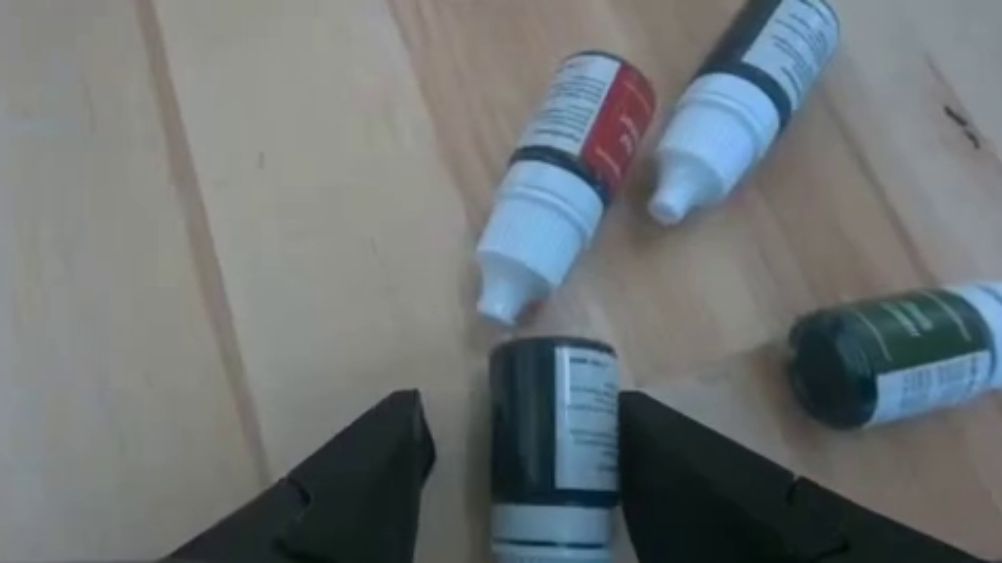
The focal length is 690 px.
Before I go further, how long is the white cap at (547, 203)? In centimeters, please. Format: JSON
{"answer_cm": 2.5}
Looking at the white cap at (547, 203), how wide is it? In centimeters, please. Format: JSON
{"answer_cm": 1.4}
